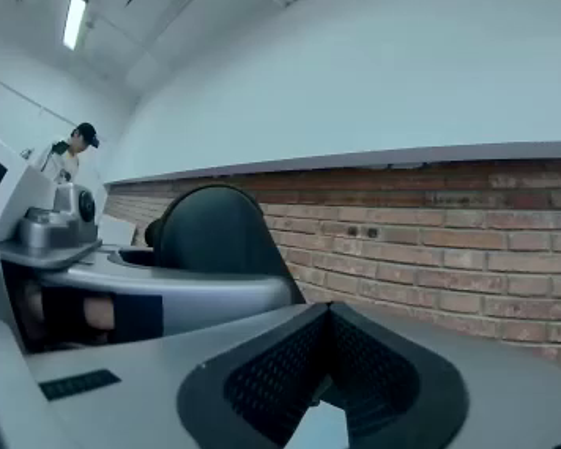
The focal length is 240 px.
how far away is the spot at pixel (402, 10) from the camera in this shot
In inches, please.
28.4 inches
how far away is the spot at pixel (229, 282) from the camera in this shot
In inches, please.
4.2 inches
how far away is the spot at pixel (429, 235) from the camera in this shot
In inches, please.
24.3 inches
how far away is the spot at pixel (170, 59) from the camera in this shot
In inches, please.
100.5 inches
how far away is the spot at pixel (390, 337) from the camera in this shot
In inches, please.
2.9 inches
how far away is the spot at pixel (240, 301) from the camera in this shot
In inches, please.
4.3 inches
